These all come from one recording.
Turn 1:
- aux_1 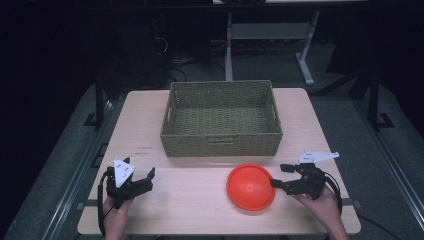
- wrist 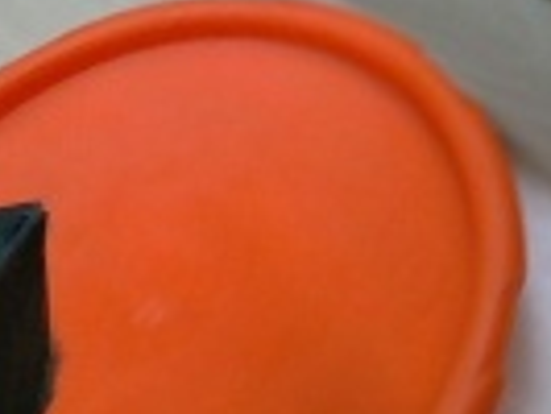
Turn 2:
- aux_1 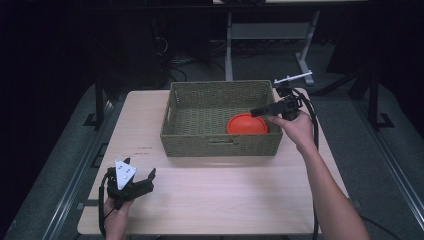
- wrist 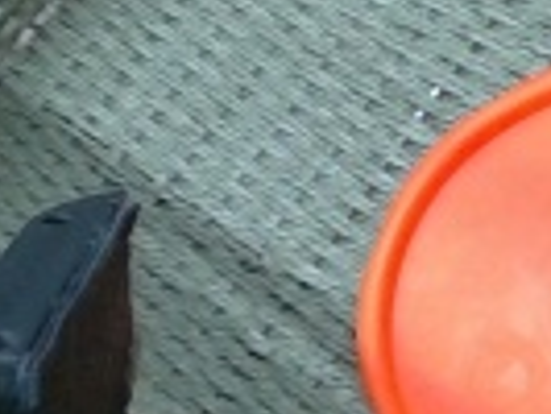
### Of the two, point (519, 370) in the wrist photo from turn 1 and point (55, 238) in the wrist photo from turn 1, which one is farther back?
Point (55, 238) in the wrist photo from turn 1, it's more distant.

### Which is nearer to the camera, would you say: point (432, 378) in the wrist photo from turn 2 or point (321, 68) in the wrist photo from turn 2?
point (432, 378) in the wrist photo from turn 2

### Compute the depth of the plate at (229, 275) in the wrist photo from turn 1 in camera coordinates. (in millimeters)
186 mm from the camera.

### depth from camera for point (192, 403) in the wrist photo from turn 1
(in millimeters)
172 mm, roughly.

